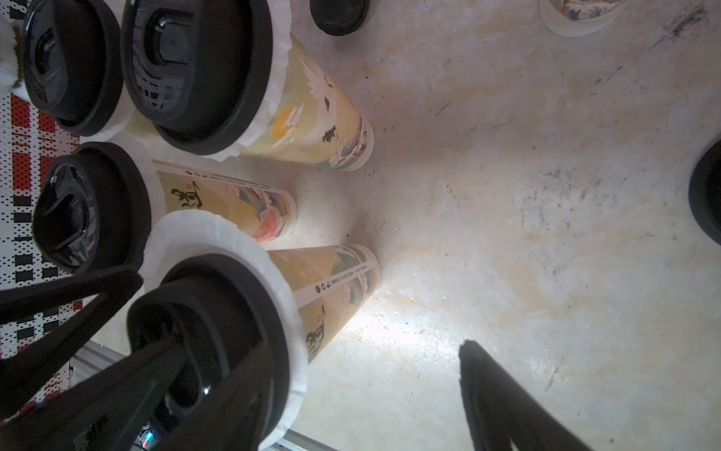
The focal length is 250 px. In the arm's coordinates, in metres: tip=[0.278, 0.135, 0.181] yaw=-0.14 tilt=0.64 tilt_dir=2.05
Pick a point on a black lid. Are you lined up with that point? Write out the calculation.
Black lid: at (196, 46)
Spot straight below the gripper: (433, 283)
Error right in the image ≈ -0.064 m
Error up in the image ≈ 0.117 m
Image right, in the arm's axes = (cos(yaw), sin(yaw)) = (cos(-0.14), sin(-0.14)) = (0.990, -0.140)
Image up, in the arm's axes = (-sin(yaw), cos(yaw)) = (0.140, 0.990)
Move = error right × image right + error up × image up = -0.064 × (0.990, -0.140) + 0.117 × (0.140, 0.990) = (-0.047, 0.125) m
Goal = tip + move = (0.278, 0.135) + (-0.047, 0.125) = (0.231, 0.260) m
Length of the move = √((-0.047)² + 0.125²) = 0.134 m
Lined up (within 0.02 m)? 0.134 ≥ 0.02, so no
